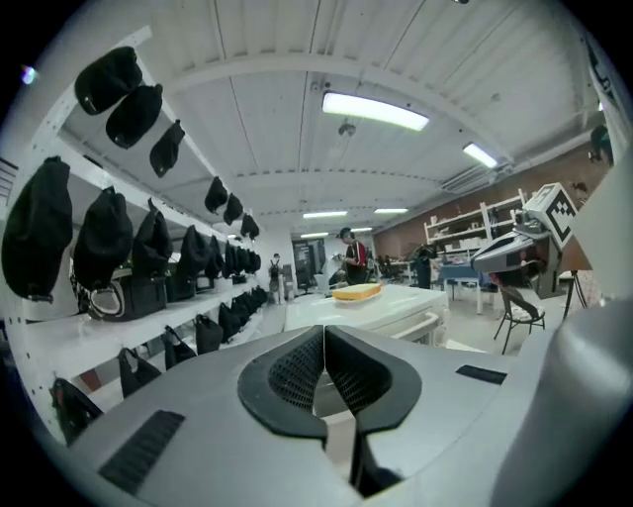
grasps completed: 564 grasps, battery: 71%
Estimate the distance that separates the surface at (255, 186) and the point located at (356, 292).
Around 3.07 metres.
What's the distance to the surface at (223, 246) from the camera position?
Around 1.08 metres.
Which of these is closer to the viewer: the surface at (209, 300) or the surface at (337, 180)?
The surface at (209, 300).
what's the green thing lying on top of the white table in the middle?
it's actually yellow-orange, not green, and looks like a flat sponge or block.
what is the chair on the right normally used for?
it's normally used for sitting on.
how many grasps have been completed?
564 grasps
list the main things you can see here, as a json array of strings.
["black caps or bags", "white shelves", "ceiling lights", "white table", "yellow-orange block", "people", "chair", "black-and-white marker", "gripper"]
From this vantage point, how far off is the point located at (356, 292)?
Around 0.39 metres.
